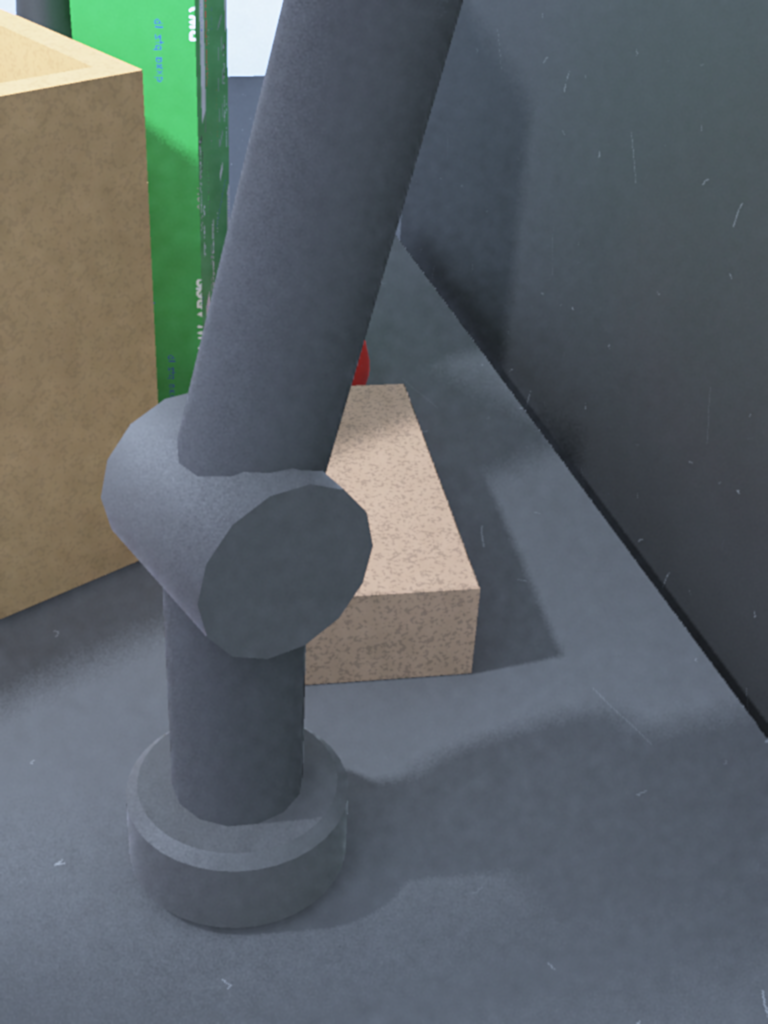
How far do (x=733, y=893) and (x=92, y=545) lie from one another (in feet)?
0.998

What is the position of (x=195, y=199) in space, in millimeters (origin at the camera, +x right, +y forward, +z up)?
(-89, 664, 148)

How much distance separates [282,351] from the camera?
0.377 m

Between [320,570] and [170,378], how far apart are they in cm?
33.3

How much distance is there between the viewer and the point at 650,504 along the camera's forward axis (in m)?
0.685

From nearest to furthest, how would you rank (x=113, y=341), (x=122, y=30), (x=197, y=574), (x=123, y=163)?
(x=197, y=574) < (x=123, y=163) < (x=113, y=341) < (x=122, y=30)

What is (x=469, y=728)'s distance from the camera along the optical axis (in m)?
0.558

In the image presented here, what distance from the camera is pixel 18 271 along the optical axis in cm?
52.8

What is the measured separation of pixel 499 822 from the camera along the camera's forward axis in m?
0.516

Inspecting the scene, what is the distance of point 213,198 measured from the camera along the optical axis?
0.751m

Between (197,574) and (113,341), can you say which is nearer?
(197,574)

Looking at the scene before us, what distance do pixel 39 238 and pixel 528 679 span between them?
0.866ft

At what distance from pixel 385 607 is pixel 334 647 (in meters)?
0.027

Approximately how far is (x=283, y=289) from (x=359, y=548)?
0.083 m

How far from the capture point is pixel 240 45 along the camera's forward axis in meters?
3.572

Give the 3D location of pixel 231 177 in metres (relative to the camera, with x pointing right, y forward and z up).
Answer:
(-0.326, 2.992, 0.716)

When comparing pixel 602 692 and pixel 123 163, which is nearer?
pixel 123 163

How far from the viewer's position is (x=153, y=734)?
54.6cm

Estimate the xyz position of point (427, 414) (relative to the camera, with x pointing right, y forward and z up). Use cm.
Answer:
(2.4, 77.1, 5.4)

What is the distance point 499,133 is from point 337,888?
496 mm

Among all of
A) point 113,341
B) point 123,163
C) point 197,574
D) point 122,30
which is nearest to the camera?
point 197,574

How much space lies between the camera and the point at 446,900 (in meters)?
0.484
